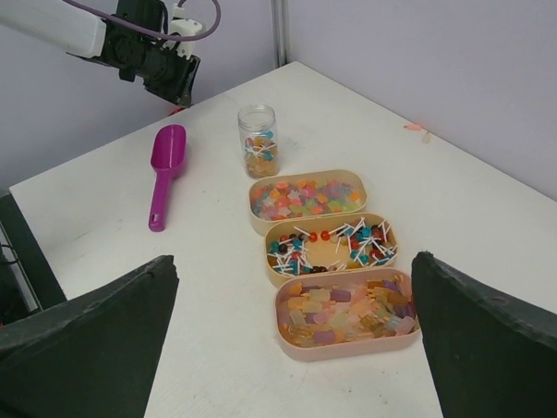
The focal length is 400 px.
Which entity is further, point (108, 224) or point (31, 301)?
point (108, 224)

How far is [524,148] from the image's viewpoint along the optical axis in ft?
2.159

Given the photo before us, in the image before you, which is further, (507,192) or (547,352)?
(507,192)

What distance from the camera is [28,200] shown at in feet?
2.383

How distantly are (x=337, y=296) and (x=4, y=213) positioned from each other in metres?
0.599

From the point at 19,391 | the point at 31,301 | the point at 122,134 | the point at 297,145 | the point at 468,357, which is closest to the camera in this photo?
the point at 19,391

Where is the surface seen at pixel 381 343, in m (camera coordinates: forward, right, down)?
(0.474, 0.125, 0.163)

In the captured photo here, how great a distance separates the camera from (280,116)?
86.6 cm

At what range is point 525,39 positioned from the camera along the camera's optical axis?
576 mm

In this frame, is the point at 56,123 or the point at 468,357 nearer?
the point at 468,357

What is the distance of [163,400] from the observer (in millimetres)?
474

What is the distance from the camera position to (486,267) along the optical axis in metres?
0.571

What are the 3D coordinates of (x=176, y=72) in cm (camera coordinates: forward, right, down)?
(70.9, -17.7, -23.9)

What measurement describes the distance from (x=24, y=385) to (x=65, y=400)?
0.014 metres

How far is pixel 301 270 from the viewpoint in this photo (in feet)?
1.843

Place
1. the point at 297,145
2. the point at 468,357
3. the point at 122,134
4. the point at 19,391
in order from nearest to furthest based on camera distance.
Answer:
1. the point at 19,391
2. the point at 468,357
3. the point at 297,145
4. the point at 122,134

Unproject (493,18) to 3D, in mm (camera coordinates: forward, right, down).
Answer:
(597, 331, -291)

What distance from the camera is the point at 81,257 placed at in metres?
0.630

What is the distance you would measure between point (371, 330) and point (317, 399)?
107 mm

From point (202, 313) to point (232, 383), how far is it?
108 millimetres

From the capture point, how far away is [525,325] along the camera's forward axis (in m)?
0.078

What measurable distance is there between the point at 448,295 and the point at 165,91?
70.7cm

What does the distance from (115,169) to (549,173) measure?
0.774 m
